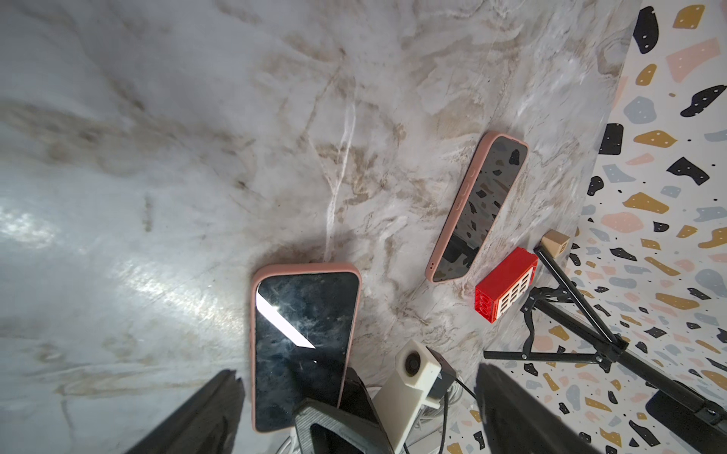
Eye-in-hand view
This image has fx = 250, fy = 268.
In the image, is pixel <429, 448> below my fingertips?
Yes

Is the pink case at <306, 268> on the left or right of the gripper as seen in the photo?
Left

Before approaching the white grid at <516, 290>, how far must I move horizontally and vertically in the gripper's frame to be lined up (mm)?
235 millimetres right, 152 millimetres down

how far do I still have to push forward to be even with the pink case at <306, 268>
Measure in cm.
Around 7.6 centimetres

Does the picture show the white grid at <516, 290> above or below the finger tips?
Above

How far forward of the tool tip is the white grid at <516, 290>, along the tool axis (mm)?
Around 242 millimetres

